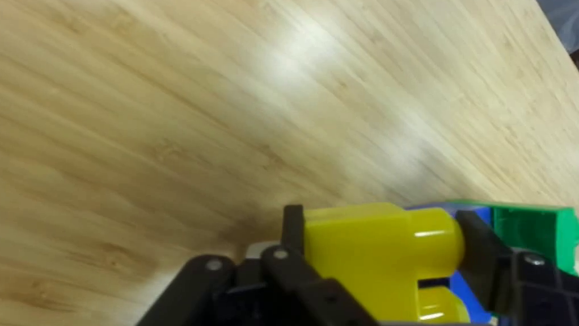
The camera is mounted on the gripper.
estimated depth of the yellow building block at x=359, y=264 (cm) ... 14.1
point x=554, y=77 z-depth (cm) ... 30.7
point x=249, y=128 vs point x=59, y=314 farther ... point x=249, y=128
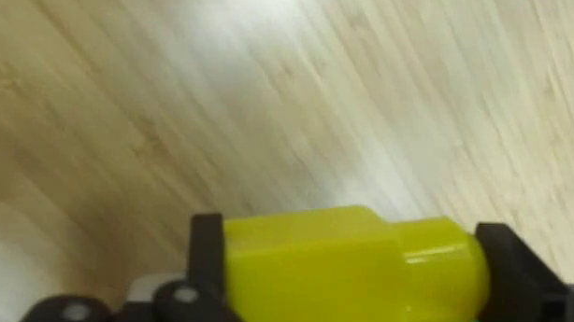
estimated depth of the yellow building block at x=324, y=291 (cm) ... 14.1
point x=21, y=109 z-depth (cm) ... 15.2
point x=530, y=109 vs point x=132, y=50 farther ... point x=530, y=109
